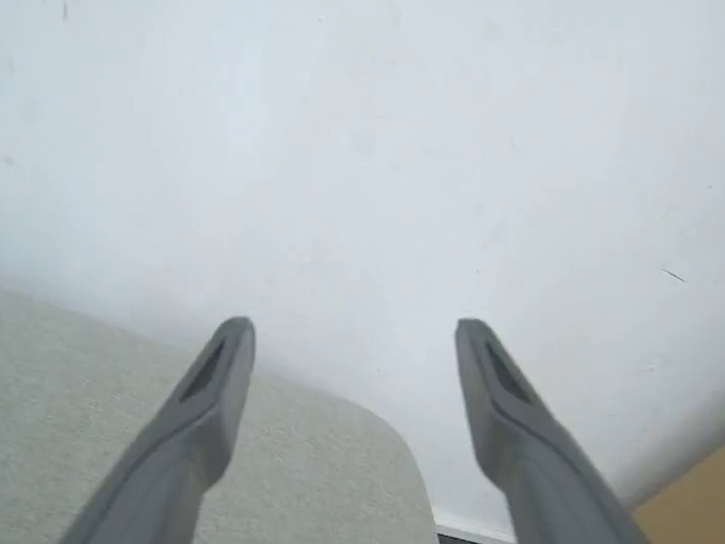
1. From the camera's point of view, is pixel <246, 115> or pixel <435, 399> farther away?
pixel <435, 399>
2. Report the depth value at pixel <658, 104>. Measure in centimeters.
It's 45.1 cm away.
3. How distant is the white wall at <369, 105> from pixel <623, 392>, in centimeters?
About 46.2 cm apart.
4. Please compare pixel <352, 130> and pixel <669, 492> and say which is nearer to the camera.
Pixel <352, 130>, I think.
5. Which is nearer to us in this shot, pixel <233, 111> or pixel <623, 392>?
Pixel <233, 111> is closer to the camera.
